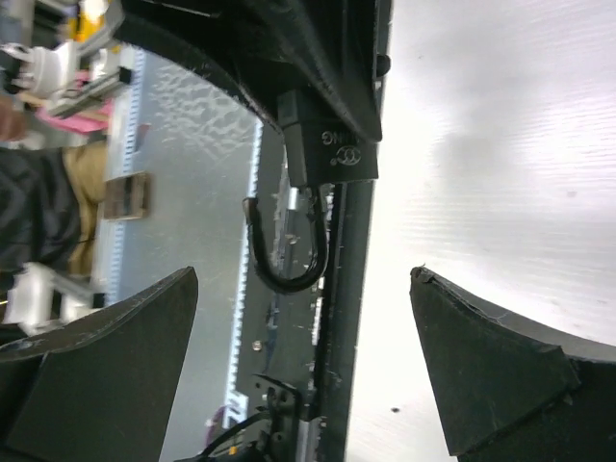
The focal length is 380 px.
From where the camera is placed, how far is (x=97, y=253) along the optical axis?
744 millimetres

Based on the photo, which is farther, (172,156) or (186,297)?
(172,156)

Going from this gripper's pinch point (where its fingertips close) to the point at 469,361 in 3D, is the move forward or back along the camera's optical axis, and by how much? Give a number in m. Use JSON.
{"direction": "back", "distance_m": 0.053}

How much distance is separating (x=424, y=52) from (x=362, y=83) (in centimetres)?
17.6

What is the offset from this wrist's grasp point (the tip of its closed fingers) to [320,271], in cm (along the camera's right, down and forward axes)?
(0.8, 0.3, 4.3)

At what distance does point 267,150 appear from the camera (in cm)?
43.7

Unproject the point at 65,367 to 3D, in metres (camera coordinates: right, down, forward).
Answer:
(-0.044, 0.024, 0.067)

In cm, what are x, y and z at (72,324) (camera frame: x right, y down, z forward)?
(-5.6, 2.2, 8.9)

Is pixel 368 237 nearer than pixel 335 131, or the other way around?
pixel 335 131

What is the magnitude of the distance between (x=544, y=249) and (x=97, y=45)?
91.2 centimetres

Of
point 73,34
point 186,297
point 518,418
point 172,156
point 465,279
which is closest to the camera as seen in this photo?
point 518,418

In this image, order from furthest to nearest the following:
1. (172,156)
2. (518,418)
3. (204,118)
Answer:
(172,156), (204,118), (518,418)

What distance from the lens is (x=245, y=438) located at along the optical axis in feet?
1.354

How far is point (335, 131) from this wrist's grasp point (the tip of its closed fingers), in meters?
0.079

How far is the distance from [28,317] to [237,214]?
673 mm

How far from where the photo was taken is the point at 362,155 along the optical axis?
200mm

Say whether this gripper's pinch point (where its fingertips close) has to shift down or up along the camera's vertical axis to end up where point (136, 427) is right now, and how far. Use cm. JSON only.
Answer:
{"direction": "down", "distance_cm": 3.3}

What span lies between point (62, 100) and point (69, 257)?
360 mm

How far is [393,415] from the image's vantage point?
31.3cm

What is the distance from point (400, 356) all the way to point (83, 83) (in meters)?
0.919

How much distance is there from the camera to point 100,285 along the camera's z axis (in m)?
0.721

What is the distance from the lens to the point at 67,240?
883 mm

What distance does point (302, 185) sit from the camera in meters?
0.185

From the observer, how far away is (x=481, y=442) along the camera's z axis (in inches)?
3.55

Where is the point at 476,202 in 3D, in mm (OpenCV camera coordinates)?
(128, -22, 283)

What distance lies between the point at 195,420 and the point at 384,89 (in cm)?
45.8

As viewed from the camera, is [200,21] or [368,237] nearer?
[200,21]
